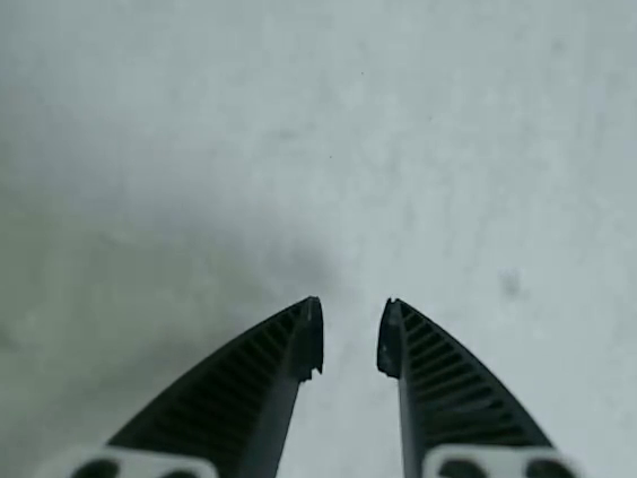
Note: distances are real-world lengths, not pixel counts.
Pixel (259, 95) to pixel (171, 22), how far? 1.3 inches
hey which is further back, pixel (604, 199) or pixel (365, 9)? Pixel (604, 199)
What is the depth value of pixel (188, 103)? 6.2 inches
